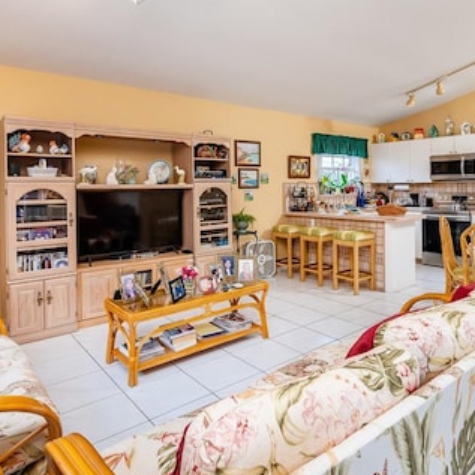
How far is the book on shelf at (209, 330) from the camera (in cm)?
307.0
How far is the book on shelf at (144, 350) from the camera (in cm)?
281.2
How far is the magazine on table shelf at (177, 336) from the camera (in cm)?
284.6
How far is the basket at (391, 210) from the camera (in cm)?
476.6
